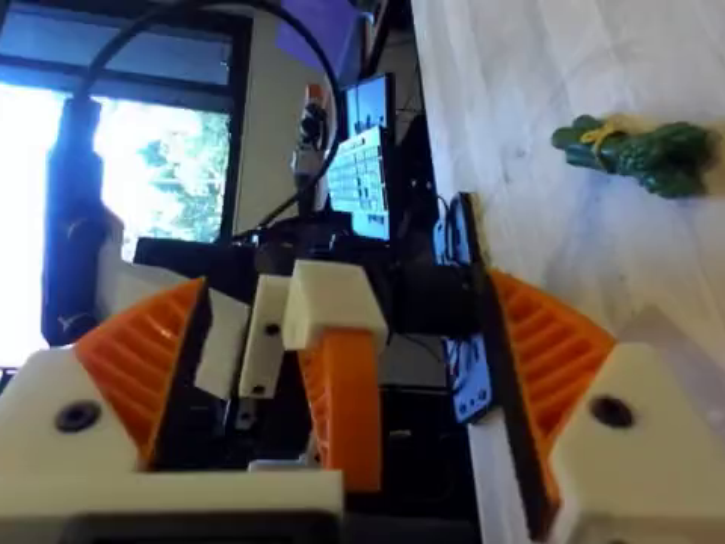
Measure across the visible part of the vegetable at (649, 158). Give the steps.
Physical size ~ 8.0 cm
Edge pixels: (564, 153), (712, 162)
Apparent size = sqrt((712 - 564)**2 + (162 - 153)**2) = 148 px
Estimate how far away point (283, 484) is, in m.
0.093
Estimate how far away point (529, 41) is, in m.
0.422
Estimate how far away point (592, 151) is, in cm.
29.6
